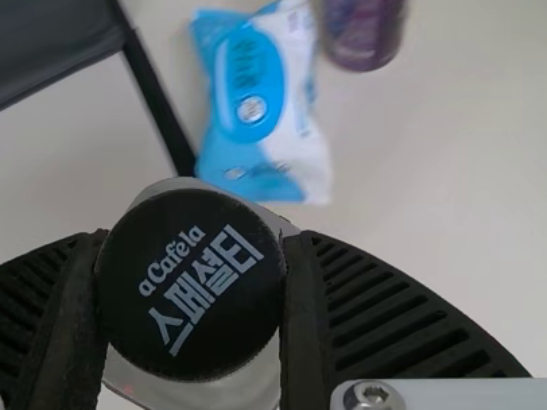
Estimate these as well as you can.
Raising the minimum range of a depth filter until one of the blue packet at pixel (263, 154) or the black cap at pixel (191, 271) is dropped, which goes first?
(A) the black cap
(B) the blue packet
A
If this photo were converted to a disparity image with closer points shown lighter, which would be lighter, the blue packet at pixel (263, 154) or the black cap at pixel (191, 271)?
(A) the blue packet
(B) the black cap
B
Once the picture is rotated 180 degrees, which would have the smaller top-origin y pixel value, the blue packet at pixel (263, 154) or the black cap at pixel (191, 271)?
(A) the blue packet
(B) the black cap
B
